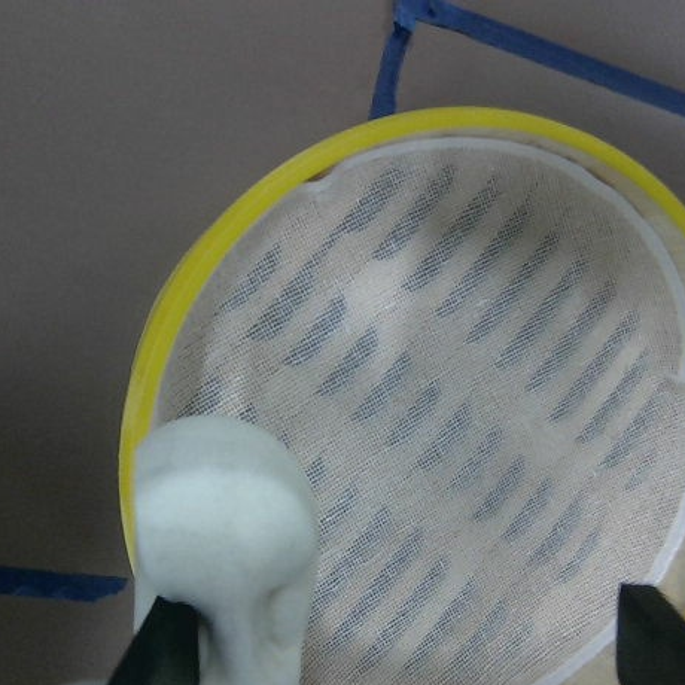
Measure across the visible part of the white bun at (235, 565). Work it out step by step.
Real size ≈ 4.2 cm
Edges: (139, 565), (317, 565)
Apparent size = 317 − 139 = 178 px
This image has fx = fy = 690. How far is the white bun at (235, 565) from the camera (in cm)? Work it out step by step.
Depth = focal length × real size / apparent size = 690 × 4.2 / 178 = 16.3 cm
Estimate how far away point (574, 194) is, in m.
0.244
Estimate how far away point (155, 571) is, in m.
0.155
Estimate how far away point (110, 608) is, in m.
0.254
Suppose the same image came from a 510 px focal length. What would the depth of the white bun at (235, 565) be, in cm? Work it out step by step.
Depth = focal length × real size / apparent size = 510 × 4.2 / 178 = 12.0 cm
